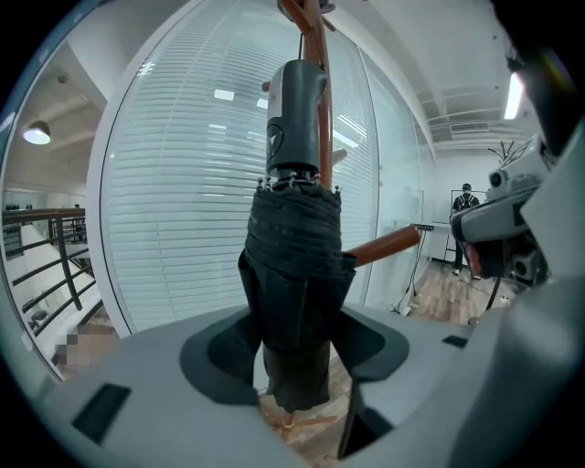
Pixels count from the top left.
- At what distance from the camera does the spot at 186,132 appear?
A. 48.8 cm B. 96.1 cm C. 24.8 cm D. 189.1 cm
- C
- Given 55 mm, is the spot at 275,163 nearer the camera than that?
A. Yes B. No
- B
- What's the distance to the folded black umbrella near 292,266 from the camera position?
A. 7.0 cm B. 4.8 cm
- A
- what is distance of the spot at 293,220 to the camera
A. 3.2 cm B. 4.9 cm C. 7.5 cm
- C
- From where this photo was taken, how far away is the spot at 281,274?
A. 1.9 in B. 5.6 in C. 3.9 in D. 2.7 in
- D
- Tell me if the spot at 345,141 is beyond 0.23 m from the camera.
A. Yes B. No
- A
